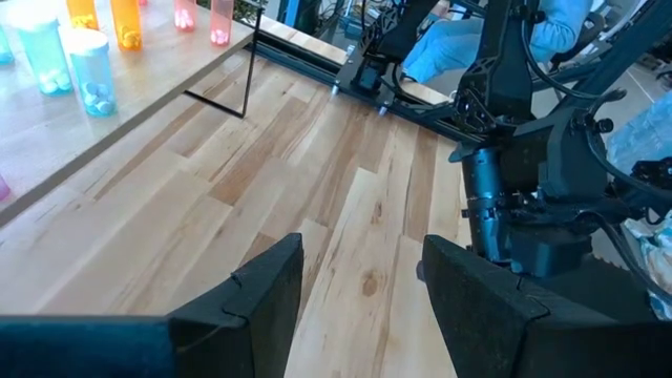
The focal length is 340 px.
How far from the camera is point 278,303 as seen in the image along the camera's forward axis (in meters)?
0.074

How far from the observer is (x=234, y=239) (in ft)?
1.347

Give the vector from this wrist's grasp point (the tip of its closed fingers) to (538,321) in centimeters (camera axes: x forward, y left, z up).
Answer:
(-5.2, -2.4, -0.3)

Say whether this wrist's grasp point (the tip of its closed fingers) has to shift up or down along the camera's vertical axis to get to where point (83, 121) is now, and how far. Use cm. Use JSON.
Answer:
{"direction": "up", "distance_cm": 7.6}

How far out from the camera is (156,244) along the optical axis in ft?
1.235

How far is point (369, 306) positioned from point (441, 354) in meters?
0.101

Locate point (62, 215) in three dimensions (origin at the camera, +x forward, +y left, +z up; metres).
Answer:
(0.364, 0.299, -0.026)

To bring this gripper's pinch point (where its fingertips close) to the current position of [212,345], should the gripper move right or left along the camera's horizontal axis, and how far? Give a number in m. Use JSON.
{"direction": "left", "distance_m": 0.026}

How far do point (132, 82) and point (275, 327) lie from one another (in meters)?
0.332

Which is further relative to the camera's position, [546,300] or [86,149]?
[86,149]

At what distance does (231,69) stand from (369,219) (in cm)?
39.7

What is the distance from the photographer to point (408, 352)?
0.386m

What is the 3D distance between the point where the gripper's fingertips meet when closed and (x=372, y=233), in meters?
0.378

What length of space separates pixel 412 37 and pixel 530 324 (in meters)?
0.663

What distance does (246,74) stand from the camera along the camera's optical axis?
0.650 metres

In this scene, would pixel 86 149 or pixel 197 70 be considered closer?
pixel 86 149

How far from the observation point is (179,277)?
0.361m

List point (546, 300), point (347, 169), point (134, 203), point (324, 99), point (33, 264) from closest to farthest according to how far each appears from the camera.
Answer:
point (546, 300), point (33, 264), point (134, 203), point (347, 169), point (324, 99)

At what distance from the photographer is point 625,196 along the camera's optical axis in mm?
289

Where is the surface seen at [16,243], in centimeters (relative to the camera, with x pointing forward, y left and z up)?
(33.3, 31.8, -5.1)

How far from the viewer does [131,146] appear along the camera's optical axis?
1.489 feet

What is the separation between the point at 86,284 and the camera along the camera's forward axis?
0.329 meters

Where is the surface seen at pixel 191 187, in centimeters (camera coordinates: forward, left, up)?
(44.0, 19.0, 0.6)

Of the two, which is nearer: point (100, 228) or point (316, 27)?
point (100, 228)

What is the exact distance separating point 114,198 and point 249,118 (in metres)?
0.244

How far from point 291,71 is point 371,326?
528mm

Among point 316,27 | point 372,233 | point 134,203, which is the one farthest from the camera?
point 316,27
